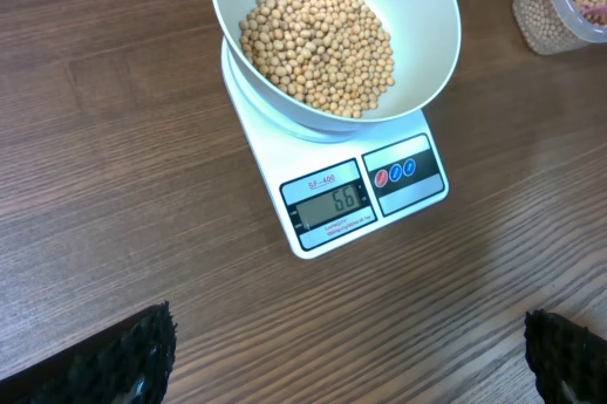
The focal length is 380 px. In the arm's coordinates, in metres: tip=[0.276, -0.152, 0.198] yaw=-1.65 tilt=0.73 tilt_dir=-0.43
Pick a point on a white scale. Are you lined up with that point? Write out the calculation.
White scale: at (349, 179)
Going straight down, the gripper lands at: (275, 293)
Offset right in the picture ≈ 0.052 m
Offset up in the picture ≈ 0.091 m
Picture right, in the arm's axes = (cos(yaw), sin(yaw)) = (cos(-1.65), sin(-1.65)) = (-0.079, -0.997)
Picture up, in the arm's axes = (-sin(yaw), cos(yaw)) = (0.997, -0.079)
Move = offset right × picture right + offset up × picture up = 0.052 × (-0.079, -0.997) + 0.091 × (0.997, -0.079) = (0.087, -0.059) m
New position = tip + move = (0.276, -0.152) + (0.087, -0.059) = (0.363, -0.211) m
Length of the move = √(0.087² + (-0.059)²) = 0.105 m
Lined up (within 0.02 m)? 0.105 ≥ 0.02, so no
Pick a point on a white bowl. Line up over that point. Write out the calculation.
White bowl: at (414, 7)
Going straight down, the gripper lands at: (275, 293)
Offset right in the picture ≈ 0.087 m
Offset up in the picture ≈ 0.222 m
Picture right, in the arm's axes = (cos(yaw), sin(yaw)) = (cos(-1.65), sin(-1.65)) = (-0.079, -0.997)
Picture up, in the arm's axes = (-sin(yaw), cos(yaw)) = (0.997, -0.079)
Move = offset right × picture right + offset up × picture up = 0.087 × (-0.079, -0.997) + 0.222 × (0.997, -0.079) = (0.214, -0.104) m
New position = tip + move = (0.276, -0.152) + (0.214, -0.104) = (0.490, -0.256) m
Length of the move = √(0.214² + (-0.104)²) = 0.238 m
Already lined up (within 0.02 m)? 0.238 ≥ 0.02, so no
